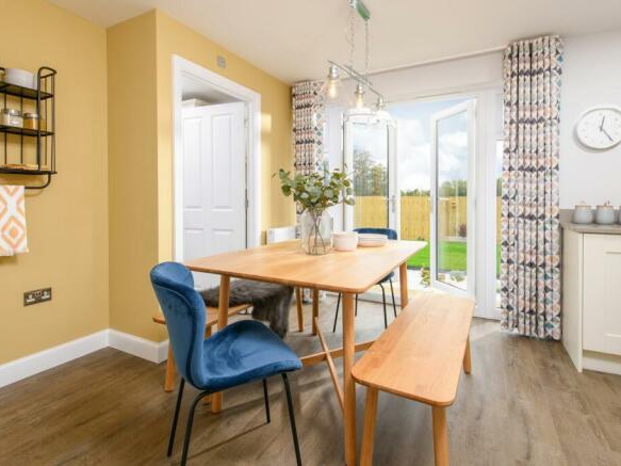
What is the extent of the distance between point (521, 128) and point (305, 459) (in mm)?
2921

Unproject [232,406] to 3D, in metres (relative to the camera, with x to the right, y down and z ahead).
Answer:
(-0.43, 0.96, 2.00)

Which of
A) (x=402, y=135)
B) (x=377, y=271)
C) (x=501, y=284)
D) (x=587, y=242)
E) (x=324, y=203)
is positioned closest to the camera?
(x=377, y=271)

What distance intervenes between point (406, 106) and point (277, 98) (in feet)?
4.56

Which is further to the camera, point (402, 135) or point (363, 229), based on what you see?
point (402, 135)

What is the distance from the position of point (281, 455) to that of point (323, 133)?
322 cm

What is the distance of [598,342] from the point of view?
244 centimetres

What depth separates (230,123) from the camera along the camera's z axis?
3706 millimetres

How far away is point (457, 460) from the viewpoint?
63.1 inches

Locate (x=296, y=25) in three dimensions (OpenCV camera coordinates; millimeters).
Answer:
(-108, -1591, 2790)

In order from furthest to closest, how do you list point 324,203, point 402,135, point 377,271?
1. point 402,135
2. point 324,203
3. point 377,271

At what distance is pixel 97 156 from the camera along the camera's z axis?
9.00ft

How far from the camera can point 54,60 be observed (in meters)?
2.44

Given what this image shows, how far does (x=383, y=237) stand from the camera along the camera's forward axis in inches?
101

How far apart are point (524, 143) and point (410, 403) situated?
2291 mm

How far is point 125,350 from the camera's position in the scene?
2740mm

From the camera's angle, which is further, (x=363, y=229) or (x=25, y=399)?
(x=363, y=229)

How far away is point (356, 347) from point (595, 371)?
1.65 m

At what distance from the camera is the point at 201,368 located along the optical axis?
1.25 meters

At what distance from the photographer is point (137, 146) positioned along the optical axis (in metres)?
2.66

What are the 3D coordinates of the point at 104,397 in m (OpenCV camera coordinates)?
(-1.20, 0.96, 2.10)

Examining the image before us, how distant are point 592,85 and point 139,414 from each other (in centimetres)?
397
